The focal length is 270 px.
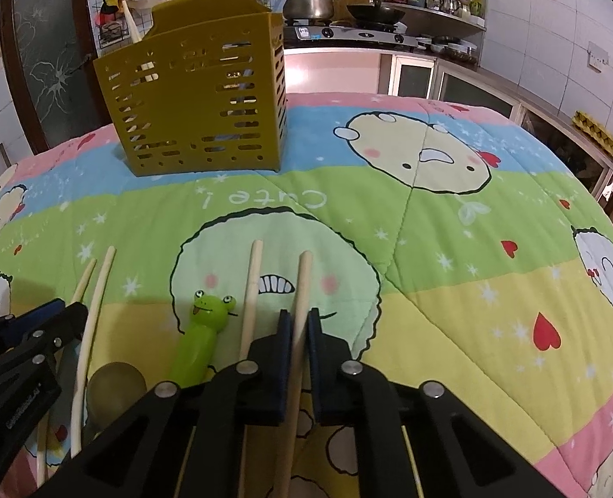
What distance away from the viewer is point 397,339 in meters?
0.116

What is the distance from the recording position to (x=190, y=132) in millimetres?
186

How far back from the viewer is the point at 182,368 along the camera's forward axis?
9.9 cm

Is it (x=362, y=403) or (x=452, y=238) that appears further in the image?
(x=452, y=238)

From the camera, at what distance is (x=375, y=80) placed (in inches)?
43.72

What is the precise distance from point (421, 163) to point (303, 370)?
0.189 meters

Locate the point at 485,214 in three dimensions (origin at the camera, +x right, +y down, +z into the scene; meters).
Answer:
(0.134, -0.025, 0.164)

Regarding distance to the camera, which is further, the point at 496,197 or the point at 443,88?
the point at 443,88

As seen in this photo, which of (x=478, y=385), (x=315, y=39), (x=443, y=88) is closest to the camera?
(x=478, y=385)

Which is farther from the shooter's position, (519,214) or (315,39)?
(315,39)

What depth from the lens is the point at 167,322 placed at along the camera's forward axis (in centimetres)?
12.1

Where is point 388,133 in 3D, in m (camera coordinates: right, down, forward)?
(0.083, -0.115, 0.240)

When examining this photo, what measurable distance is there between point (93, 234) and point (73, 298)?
0.198 ft

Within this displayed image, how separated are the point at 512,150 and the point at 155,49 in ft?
1.240

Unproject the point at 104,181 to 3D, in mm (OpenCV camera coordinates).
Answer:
(-207, -70, 209)

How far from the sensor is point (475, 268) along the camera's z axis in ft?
0.447

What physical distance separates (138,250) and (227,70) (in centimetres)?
13.8

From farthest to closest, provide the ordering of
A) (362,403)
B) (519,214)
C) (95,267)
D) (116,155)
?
(116,155) > (519,214) > (95,267) > (362,403)

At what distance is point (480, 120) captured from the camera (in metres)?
0.289

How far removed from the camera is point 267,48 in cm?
13.7

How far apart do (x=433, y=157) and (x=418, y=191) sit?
0.059 meters

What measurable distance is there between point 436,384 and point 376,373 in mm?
20

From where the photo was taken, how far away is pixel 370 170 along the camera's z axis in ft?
0.658
